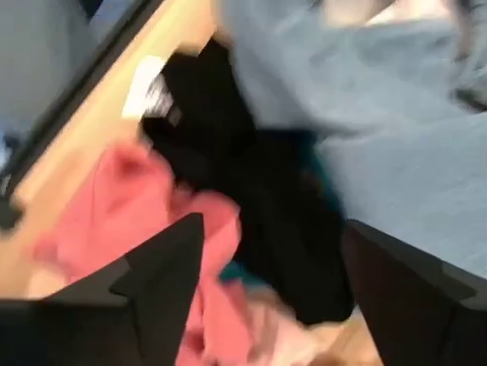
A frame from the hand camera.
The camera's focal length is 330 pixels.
Q: Fingertips: closer than 30 centimetres to the light grey-blue garment seen at (455, 183)?
(a) Yes
(b) No
A: a
Q: Would the gripper have to move left or right to meet the small teal garment seen at (233, 272)?
(a) left
(b) right
A: a
Q: Seen from my wrist camera, is the small teal garment seen at (233, 272) above or below my line, and how far?
(a) 10 centimetres up
(b) 10 centimetres down
A: b
Q: remaining end effector advance to the small teal garment seen at (233, 272)?
(a) 17 centimetres
(b) 12 centimetres
A: b
